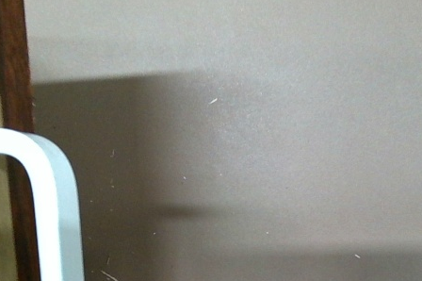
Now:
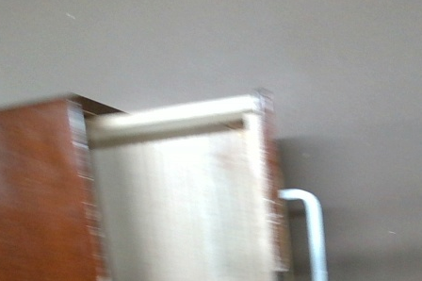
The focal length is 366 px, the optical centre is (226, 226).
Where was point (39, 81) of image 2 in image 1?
out of view
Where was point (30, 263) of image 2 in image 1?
out of view
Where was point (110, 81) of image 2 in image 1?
out of view
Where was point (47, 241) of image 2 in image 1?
out of view
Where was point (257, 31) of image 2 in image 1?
out of view
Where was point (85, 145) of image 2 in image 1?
out of view
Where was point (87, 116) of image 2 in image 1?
out of view
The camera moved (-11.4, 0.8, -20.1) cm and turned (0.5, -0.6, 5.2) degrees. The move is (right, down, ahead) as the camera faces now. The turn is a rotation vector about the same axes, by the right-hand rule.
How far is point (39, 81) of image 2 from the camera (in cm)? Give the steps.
Match in image 1: out of view, so can't triangulate
Estimated depth ≈ 48.9 cm
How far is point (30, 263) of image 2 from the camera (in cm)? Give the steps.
Match in image 1: out of view, so can't triangulate
Estimated depth ≈ 29.4 cm
